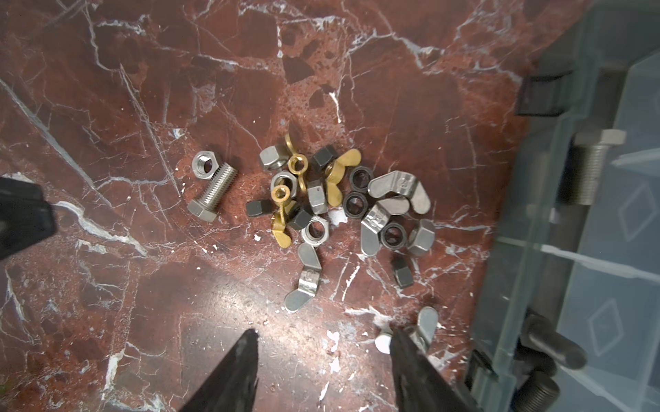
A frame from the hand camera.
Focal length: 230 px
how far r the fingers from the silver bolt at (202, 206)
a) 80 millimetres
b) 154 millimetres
b
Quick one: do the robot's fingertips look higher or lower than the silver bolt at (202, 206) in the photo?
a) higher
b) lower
b
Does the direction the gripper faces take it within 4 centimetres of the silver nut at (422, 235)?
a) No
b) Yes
a
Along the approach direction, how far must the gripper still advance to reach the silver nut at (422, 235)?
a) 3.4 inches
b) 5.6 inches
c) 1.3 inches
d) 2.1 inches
a
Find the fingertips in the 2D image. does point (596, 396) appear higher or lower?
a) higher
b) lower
b
